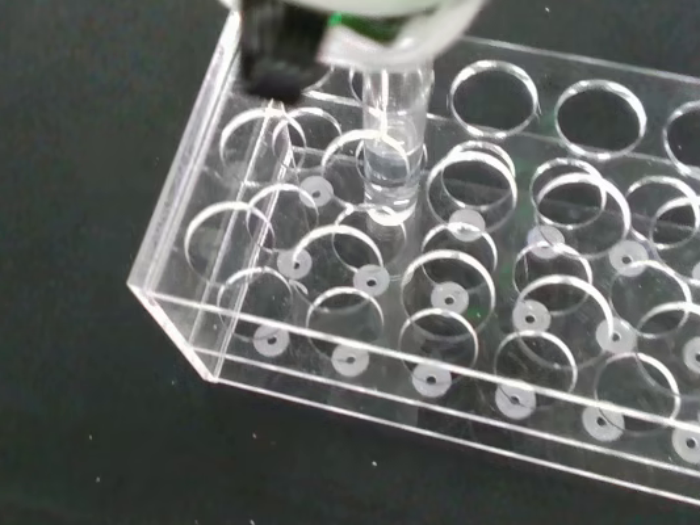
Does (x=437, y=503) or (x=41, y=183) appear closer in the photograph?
(x=437, y=503)

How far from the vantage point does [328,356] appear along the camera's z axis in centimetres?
23.0

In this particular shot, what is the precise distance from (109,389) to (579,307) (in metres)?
0.138

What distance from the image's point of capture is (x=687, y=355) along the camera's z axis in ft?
0.734

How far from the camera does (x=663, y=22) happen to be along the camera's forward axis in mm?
278

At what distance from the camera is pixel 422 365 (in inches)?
8.97

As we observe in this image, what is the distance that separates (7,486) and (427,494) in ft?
0.383

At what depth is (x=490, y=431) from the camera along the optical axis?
0.222 metres

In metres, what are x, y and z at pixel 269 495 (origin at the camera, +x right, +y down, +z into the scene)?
(-0.022, 0.064, 0.219)

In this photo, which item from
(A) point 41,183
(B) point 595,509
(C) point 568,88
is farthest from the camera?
(A) point 41,183

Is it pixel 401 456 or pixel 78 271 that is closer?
pixel 401 456

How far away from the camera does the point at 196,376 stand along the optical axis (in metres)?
0.234

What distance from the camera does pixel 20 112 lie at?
0.273 metres

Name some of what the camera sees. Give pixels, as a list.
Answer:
- clear glass test tube [392, 151]

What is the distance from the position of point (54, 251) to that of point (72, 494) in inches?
2.99

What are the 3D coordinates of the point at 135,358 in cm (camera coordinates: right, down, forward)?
(-6.3, 2.9, 23.7)

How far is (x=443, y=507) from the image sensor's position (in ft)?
0.710
